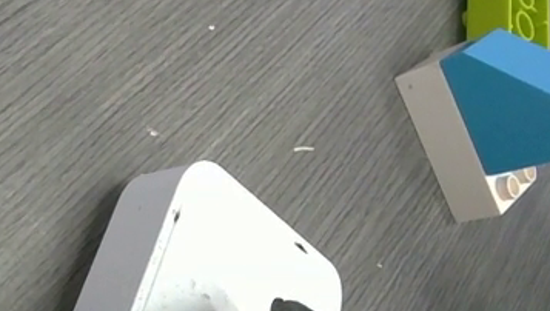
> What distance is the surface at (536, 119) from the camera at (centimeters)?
roughly 25.4 cm
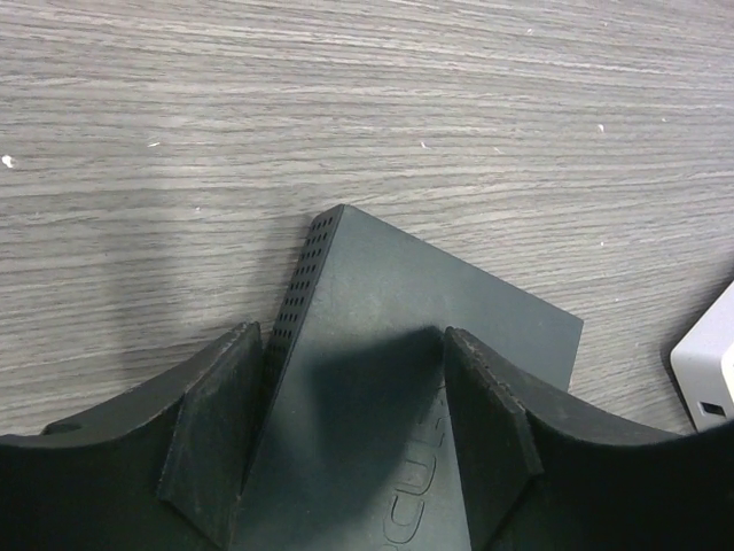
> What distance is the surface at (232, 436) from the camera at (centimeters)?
roughly 11.3 cm
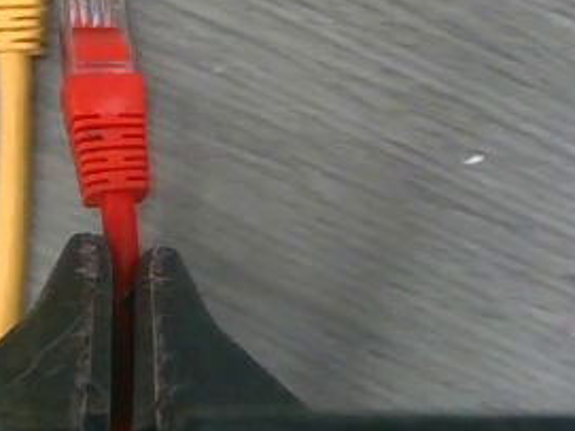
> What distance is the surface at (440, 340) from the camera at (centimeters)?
roughly 16.7 cm
